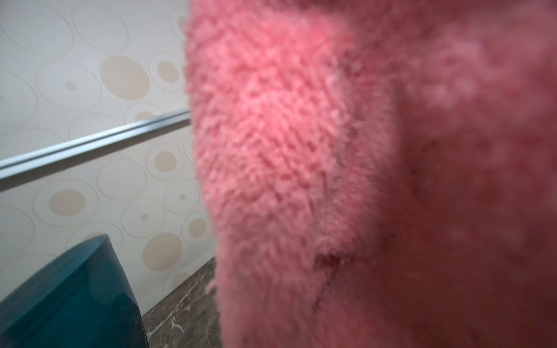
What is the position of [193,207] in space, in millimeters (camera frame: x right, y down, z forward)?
(-269, 104, 636)

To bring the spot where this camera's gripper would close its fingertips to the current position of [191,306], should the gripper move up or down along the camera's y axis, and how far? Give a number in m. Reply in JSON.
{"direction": "down", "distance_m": 0.258}

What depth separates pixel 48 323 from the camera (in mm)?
167

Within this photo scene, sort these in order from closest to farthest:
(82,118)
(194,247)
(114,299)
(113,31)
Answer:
1. (114,299)
2. (82,118)
3. (113,31)
4. (194,247)

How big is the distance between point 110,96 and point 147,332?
54.5 centimetres

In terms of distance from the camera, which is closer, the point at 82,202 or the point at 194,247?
the point at 82,202

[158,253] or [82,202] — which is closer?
[82,202]

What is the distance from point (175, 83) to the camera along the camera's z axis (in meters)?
0.592

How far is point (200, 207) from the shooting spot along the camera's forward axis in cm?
65.1

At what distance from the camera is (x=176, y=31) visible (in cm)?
59.3

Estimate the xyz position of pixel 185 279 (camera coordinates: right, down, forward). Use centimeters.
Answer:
(-28.4, 31.2, 61.3)

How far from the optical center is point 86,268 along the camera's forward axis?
218 millimetres

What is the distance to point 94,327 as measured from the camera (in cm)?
20.4

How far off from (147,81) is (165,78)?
0.156 feet

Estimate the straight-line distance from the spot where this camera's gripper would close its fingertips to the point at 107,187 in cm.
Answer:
58.3

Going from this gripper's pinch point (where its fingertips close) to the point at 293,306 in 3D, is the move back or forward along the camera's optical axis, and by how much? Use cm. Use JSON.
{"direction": "back", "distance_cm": 4.1}

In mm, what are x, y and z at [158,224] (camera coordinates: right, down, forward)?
(-343, 142, 571)

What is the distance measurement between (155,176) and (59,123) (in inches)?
8.58

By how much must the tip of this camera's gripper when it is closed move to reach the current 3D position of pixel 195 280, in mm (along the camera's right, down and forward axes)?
(-234, 240, 467)

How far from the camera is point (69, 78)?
0.443 metres

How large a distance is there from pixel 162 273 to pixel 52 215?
28.8 cm

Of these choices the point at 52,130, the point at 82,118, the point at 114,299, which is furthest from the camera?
the point at 82,118

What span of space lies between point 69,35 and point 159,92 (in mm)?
195

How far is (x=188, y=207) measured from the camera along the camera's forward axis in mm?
624

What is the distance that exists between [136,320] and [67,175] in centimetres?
37.8

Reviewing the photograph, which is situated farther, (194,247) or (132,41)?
(194,247)

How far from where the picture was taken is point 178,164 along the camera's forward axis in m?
0.604
